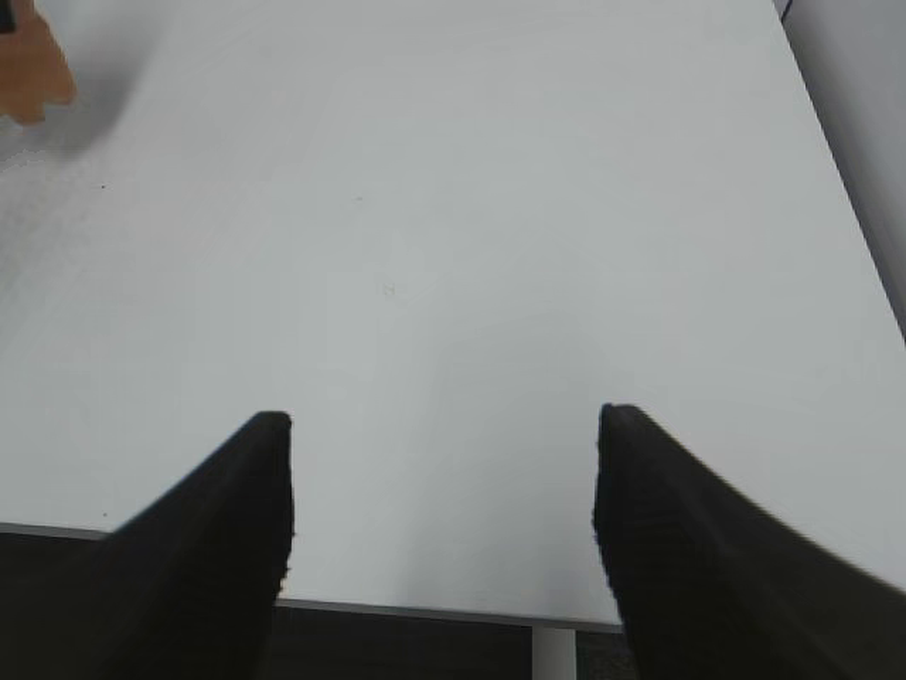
Check: the white leg at (552, 645) lies to the left of the end effector?
nope

In the wrist camera's image, what's the vertical gap between the white leg at (552, 645) and the gripper's pointing direction, in mm? Reply in plain English.
Approximately 214mm down.

How much further along its pointing direction must the tool tip go to reach the level of the white leg at (552, 645), in mm? Reply in plain English.
That'd be 142mm.

